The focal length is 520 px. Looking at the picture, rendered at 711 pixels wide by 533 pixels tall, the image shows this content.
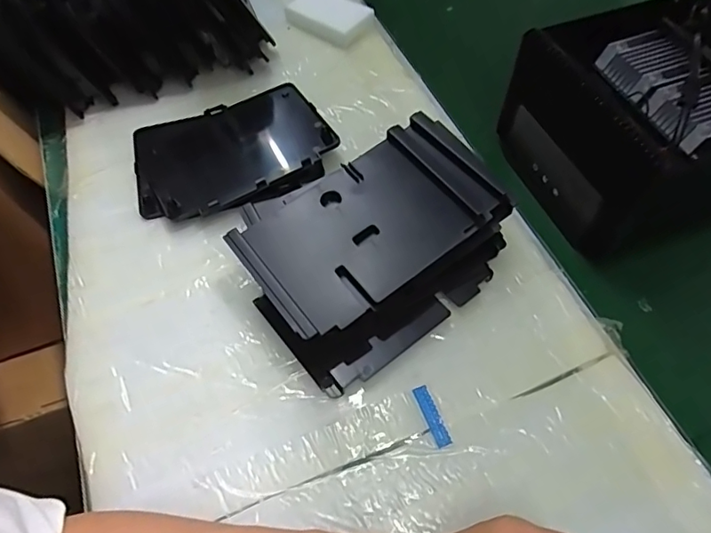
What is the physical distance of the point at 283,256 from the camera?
424 mm

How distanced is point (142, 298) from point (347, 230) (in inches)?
7.88

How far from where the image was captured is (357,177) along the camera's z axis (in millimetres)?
466

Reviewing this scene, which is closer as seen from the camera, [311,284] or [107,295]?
[311,284]

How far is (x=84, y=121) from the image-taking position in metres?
0.602

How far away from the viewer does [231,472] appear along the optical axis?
1.300ft

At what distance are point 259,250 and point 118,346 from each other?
0.152 metres

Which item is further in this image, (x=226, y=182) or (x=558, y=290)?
(x=226, y=182)

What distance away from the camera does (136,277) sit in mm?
496

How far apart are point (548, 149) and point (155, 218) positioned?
1.293 feet

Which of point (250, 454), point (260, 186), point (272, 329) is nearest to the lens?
point (250, 454)

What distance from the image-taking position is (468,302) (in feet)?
1.505

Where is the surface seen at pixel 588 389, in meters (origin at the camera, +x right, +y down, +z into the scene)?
(0.188, 0.099, 0.417)

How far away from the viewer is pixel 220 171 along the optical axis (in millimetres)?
539

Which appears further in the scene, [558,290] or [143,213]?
[143,213]

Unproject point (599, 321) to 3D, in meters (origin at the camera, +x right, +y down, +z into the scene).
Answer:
(0.215, 0.048, 0.456)

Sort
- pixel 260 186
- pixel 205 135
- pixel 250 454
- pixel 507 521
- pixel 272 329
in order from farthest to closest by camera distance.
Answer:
1. pixel 205 135
2. pixel 260 186
3. pixel 272 329
4. pixel 250 454
5. pixel 507 521

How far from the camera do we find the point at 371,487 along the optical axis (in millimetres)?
385

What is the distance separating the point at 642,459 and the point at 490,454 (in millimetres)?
113

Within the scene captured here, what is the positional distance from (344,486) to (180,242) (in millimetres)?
277

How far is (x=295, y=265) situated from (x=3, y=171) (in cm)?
35.5

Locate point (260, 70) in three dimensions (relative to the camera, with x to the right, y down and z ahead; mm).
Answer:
(-113, -235, 631)

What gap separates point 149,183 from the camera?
545 mm
